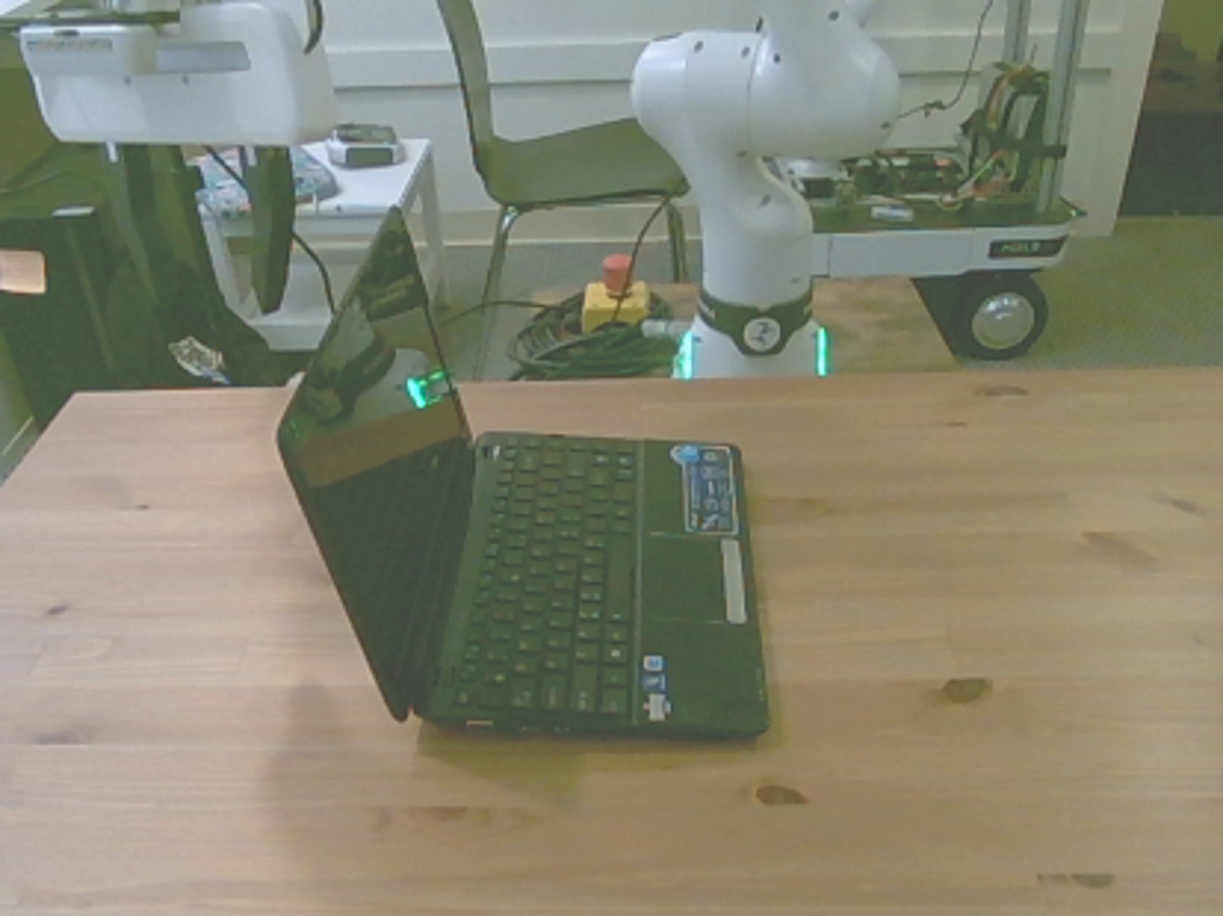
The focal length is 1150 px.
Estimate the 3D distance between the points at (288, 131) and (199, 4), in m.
0.081
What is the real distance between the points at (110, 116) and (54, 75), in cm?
4.6
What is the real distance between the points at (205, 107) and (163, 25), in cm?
4.6
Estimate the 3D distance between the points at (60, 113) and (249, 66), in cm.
15.5
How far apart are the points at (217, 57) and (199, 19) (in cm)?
2.1
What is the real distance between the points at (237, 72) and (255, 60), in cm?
1.5
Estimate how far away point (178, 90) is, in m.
0.643
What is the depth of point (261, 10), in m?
0.599
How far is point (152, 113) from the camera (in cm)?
65.8
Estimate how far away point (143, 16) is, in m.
0.621
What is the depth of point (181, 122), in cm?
65.1
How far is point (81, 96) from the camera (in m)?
0.678
